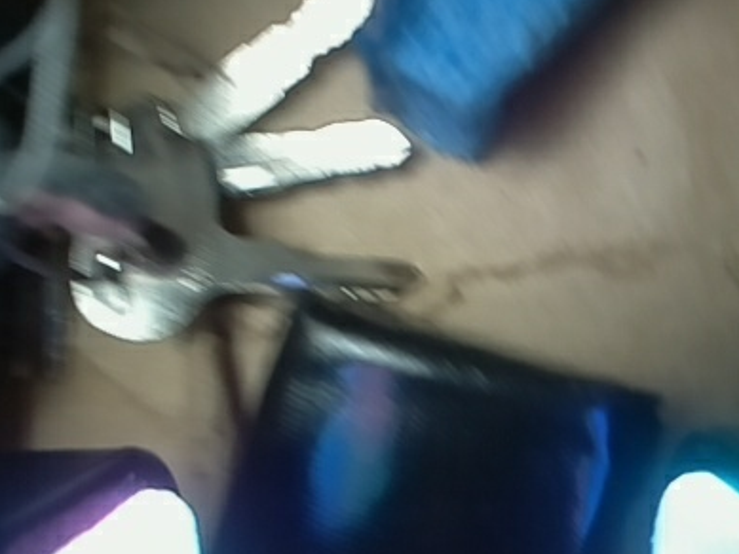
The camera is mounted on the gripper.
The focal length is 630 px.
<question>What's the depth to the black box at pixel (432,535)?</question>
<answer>7.4 cm</answer>
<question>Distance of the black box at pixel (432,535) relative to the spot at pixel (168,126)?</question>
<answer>7.5 cm</answer>
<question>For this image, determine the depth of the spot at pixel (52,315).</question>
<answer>11.3 cm</answer>
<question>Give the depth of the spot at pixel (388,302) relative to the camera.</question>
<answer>9.9 cm</answer>
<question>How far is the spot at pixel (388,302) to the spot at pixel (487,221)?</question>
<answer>2.0 cm</answer>
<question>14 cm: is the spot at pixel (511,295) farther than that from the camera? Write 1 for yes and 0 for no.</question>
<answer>0</answer>
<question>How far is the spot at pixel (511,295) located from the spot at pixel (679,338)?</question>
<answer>2.4 cm</answer>
